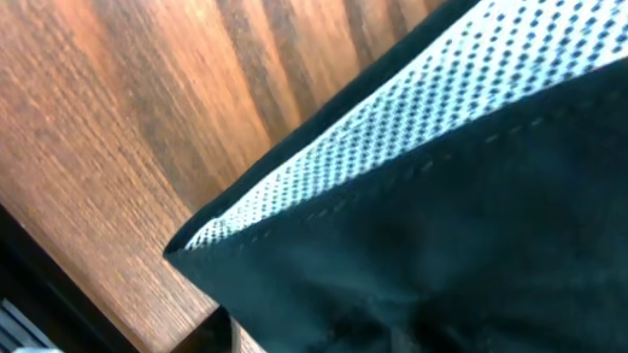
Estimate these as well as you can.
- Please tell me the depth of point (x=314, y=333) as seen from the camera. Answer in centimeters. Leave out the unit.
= 9.8
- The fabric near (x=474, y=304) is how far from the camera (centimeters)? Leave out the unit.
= 8.0
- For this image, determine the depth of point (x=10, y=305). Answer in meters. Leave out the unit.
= 0.131
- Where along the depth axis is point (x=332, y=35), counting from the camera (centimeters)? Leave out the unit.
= 6.5
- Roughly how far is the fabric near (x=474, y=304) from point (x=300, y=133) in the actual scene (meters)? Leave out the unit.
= 0.050
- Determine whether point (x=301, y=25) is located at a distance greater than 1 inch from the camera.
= yes
